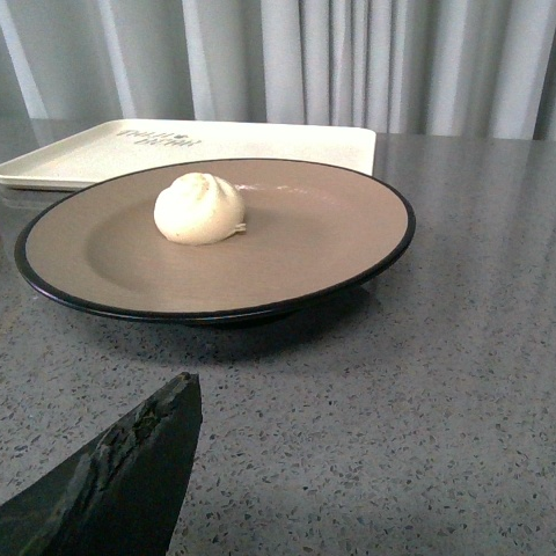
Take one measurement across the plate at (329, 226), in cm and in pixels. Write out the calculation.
Physical span ≈ 20.0 cm
Edges: (17, 260), (413, 224)
Span in the image = √((413 - 17)² + (260 - 224)²) = 398 px
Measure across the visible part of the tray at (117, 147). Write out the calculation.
Physical span ≈ 41.4 cm
Edges: (13, 159), (374, 140)
Span in the image = √((374 - 13)² + (159 - 140)²) = 361 px
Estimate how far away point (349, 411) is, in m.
0.207
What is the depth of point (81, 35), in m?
0.691
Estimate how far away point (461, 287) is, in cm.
30.4
